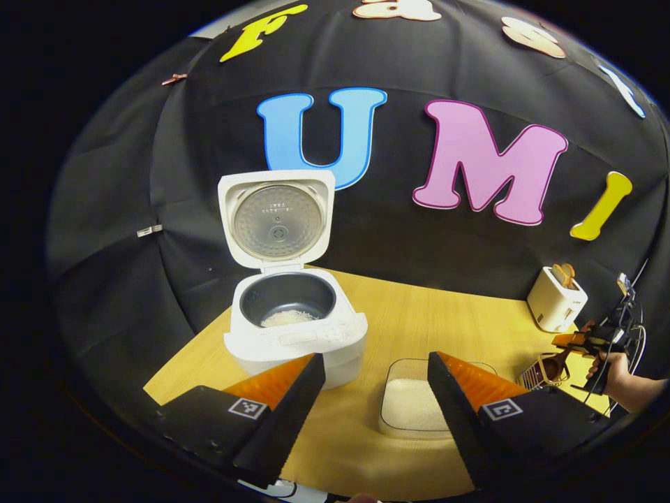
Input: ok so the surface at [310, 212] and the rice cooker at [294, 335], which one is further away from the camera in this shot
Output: The farther one is the surface at [310, 212].
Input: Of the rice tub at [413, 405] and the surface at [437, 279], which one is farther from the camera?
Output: That's the surface at [437, 279].
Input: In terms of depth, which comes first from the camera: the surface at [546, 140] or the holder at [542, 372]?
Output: Looks like the holder at [542, 372].
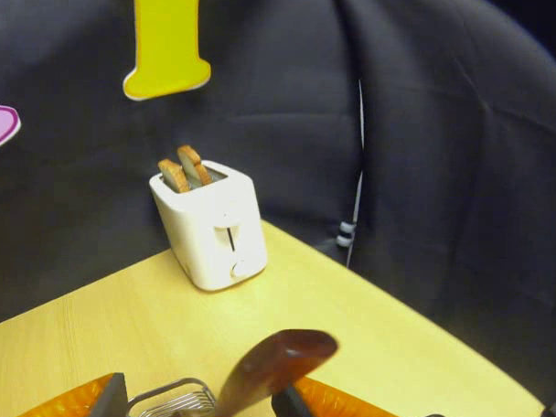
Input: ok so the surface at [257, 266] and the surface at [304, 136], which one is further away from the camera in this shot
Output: The farther one is the surface at [304, 136].
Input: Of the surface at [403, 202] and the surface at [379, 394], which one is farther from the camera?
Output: That's the surface at [403, 202].
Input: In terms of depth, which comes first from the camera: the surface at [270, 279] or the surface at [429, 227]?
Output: Looks like the surface at [270, 279].
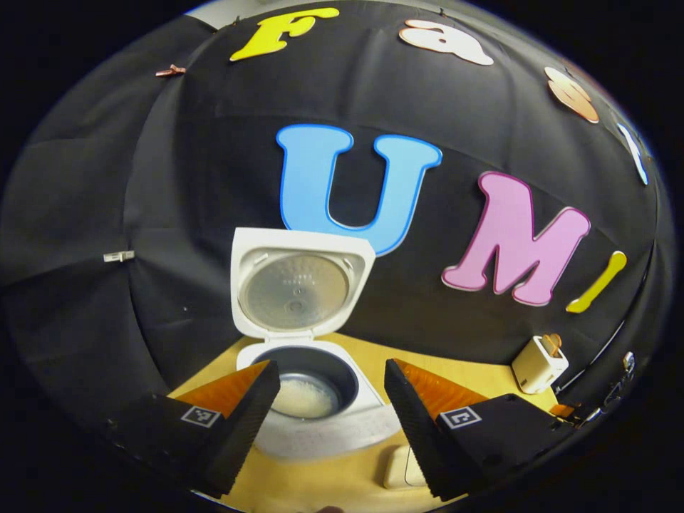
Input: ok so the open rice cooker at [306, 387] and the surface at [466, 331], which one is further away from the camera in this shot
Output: The farther one is the surface at [466, 331].
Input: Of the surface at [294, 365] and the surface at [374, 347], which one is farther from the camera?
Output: That's the surface at [374, 347].
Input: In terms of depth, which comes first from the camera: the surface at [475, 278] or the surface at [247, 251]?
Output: Looks like the surface at [247, 251].
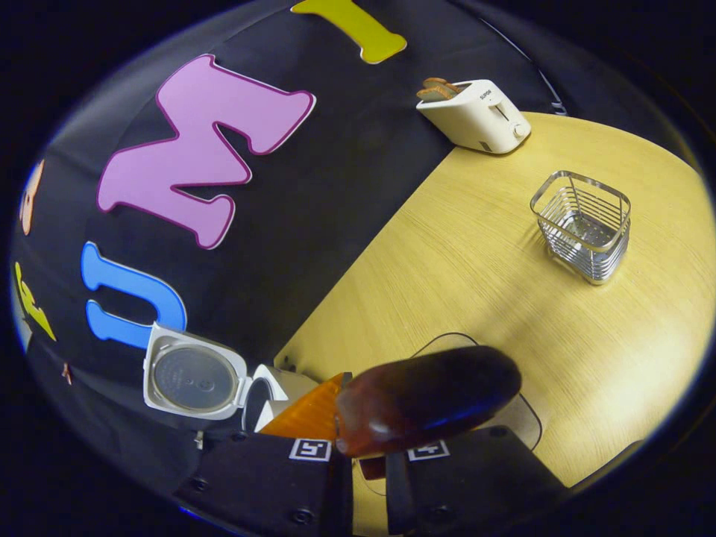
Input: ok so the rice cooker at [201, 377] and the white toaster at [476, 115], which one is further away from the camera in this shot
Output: The farther one is the rice cooker.
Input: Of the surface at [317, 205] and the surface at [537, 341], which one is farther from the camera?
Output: That's the surface at [317, 205].
